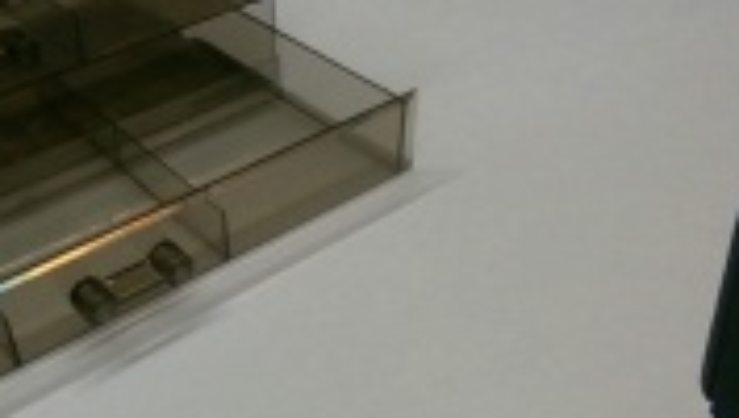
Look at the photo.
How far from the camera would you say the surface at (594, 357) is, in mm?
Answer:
about 249 millimetres
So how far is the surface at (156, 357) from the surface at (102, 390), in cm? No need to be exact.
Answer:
about 2 centimetres
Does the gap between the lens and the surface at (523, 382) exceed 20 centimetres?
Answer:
yes
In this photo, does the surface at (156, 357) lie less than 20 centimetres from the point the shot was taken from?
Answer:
no
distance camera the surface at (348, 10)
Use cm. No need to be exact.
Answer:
about 44 centimetres
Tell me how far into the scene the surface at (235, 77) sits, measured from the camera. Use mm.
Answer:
about 367 millimetres
